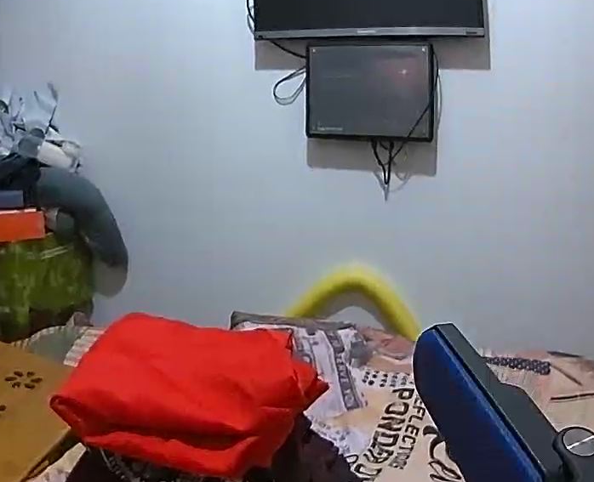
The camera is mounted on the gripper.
Operator: Estimate the camera's range to the spot at pixel [439, 272]. I need it in cm.
Robot: 160 cm
Operator: please estimate depth for the spot at pixel [141, 271]
I need it in cm.
Robot: 188 cm
Operator: How far is the spot at pixel [464, 376] from where the picture was taken (cm)?
Robot: 11 cm
Operator: Of the two, the spot at pixel [123, 331] and the spot at pixel [463, 74], which is closest to the camera?
Robot: the spot at pixel [123, 331]
